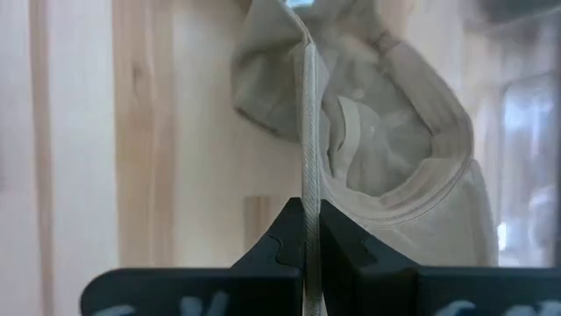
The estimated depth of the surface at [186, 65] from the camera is 21 cm.
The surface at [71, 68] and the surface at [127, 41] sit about 4 cm from each other.
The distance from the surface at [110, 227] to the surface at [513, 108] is 47 cm.
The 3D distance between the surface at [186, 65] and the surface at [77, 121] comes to 8 cm.
